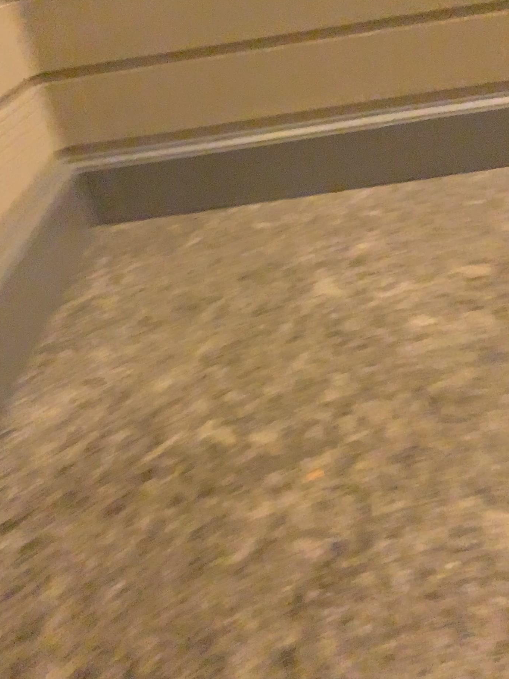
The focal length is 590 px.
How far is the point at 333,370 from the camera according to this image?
1565 millimetres

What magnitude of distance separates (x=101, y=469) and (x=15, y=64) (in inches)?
54.8

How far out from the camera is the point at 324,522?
1174 mm

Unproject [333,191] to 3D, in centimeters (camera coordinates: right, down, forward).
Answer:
(35, -66, 260)

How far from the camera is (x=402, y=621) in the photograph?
1.00 metres

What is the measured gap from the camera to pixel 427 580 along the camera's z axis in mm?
1043

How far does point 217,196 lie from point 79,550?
70.1 inches

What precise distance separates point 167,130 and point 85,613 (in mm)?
1998

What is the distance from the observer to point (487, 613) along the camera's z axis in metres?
0.98

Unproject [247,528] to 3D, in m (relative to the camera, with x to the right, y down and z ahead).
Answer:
(-0.01, 0.38, 1.19)

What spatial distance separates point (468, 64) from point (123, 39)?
1.40 meters

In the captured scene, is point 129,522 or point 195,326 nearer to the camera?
point 129,522

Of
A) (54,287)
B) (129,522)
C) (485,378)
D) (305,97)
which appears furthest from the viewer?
(305,97)

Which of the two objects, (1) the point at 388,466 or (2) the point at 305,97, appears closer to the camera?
(1) the point at 388,466

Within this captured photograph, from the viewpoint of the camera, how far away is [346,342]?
1655 millimetres

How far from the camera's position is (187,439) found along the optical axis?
1429 millimetres

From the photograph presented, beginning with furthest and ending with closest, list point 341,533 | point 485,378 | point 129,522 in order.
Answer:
point 485,378 > point 129,522 > point 341,533

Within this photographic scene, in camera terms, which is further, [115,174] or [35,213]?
[115,174]

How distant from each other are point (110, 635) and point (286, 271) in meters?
1.31

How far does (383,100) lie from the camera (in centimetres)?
245

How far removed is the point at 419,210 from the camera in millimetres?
2307

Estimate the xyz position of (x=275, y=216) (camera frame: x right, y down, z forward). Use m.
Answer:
(0.09, -0.52, 2.48)

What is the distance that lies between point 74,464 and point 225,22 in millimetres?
1811
